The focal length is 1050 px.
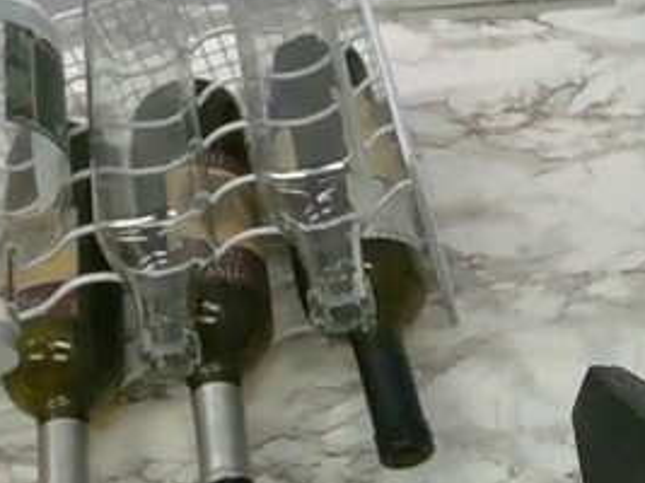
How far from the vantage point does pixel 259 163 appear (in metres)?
0.573

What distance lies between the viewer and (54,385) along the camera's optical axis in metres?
0.588

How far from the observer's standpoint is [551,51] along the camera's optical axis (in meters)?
0.743

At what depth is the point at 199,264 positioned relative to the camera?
56.8 cm

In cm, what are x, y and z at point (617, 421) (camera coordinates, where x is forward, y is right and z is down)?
(13.2, 3.7, 2.3)

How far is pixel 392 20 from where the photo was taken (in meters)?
0.803

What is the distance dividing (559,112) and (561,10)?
0.101 m

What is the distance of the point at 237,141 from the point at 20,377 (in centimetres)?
19.0

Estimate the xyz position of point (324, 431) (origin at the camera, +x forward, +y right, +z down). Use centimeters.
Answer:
(60.1, 0.1, 10.9)

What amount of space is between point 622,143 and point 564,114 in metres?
0.047

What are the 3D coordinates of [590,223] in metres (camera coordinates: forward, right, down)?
(0.646, 0.165, -0.011)

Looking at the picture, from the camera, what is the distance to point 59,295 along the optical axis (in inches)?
22.90

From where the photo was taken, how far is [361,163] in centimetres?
57.9

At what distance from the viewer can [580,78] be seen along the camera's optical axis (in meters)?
0.721

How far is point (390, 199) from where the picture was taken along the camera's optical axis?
58.8 centimetres

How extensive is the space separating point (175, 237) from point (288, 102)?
11.1 cm
